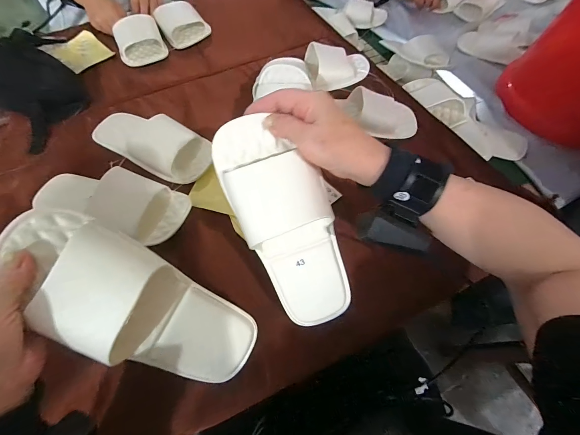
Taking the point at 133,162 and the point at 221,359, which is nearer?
the point at 221,359

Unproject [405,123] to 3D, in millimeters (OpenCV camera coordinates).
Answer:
(206, -167, 500)

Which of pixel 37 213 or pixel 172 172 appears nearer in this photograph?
pixel 37 213

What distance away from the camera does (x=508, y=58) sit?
0.773 meters

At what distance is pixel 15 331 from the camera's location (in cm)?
20.4

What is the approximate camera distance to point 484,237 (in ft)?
0.875

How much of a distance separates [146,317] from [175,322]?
31 mm

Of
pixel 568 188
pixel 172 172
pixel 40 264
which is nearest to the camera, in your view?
pixel 40 264

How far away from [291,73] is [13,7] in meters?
1.677

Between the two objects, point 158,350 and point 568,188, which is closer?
point 158,350

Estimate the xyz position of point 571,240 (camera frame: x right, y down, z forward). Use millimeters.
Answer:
(250, 21, 252)

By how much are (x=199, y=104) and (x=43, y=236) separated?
391 millimetres

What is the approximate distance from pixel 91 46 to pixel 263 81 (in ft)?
1.618

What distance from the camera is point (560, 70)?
576mm

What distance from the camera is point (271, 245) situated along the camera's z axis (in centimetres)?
31.5

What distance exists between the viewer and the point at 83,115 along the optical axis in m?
0.538

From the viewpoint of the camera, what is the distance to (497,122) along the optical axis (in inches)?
24.76

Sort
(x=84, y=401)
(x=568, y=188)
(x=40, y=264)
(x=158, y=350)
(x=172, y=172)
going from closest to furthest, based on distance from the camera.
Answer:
(x=40, y=264), (x=158, y=350), (x=84, y=401), (x=172, y=172), (x=568, y=188)

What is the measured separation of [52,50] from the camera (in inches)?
24.99

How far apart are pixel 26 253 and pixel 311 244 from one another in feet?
0.861

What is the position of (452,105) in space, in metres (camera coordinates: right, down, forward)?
(0.343, -0.236, 0.594)

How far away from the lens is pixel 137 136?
46.2 centimetres

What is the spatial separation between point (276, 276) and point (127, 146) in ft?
1.160
